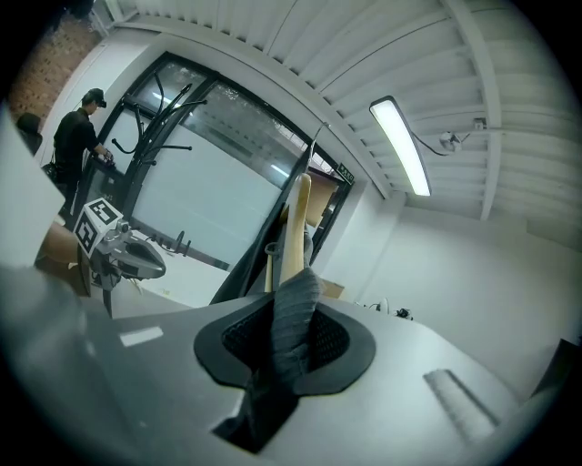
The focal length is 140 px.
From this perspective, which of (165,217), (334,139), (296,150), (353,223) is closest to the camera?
(165,217)

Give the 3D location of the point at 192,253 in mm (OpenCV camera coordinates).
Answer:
(-1235, 304, 1496)

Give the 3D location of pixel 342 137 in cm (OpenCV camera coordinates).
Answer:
(65.7, -115.7, 148.1)

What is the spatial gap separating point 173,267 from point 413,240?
3.073 metres

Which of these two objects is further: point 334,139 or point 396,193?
point 396,193

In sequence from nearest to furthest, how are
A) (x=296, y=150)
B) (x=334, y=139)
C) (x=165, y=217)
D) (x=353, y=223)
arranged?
(x=165, y=217) → (x=334, y=139) → (x=296, y=150) → (x=353, y=223)

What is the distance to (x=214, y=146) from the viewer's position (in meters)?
1.343

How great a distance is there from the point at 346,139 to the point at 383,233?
1.551 meters

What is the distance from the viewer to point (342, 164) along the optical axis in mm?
1696

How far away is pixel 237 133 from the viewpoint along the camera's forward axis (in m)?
1.407

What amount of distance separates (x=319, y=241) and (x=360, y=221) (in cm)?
73.1

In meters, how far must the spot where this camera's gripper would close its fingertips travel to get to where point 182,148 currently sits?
0.782

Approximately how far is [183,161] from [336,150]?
196.8 cm

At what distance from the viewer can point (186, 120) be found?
3.680 ft

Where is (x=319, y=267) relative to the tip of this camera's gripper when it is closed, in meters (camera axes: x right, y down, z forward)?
(0.452, 0.522, 1.908)

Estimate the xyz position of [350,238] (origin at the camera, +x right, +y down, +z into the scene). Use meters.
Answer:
(0.929, 0.147, 2.008)

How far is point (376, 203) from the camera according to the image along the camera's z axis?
7.022 feet

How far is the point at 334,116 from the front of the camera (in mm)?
1352

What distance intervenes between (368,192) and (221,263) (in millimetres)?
2437

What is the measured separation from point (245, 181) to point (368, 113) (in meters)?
1.655

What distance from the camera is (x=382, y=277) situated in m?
1.817

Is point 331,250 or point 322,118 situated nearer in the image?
point 322,118

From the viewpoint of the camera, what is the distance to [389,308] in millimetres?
1511

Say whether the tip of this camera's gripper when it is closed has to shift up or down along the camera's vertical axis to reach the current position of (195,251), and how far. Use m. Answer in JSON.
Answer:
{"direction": "down", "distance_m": 0.228}

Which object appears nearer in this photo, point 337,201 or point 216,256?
point 216,256

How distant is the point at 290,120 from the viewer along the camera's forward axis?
1551mm

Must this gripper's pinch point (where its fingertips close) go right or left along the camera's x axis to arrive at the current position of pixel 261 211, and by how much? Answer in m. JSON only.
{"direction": "left", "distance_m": 0.369}
